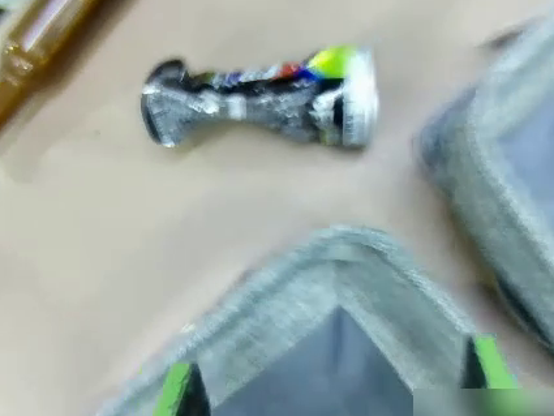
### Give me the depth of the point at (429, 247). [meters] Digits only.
0.265

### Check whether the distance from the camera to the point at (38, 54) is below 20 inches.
yep

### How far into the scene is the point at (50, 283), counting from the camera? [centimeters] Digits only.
30.6

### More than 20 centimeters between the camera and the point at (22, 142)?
yep

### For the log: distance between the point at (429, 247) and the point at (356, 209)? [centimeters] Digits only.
4.8

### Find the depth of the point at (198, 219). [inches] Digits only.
11.5

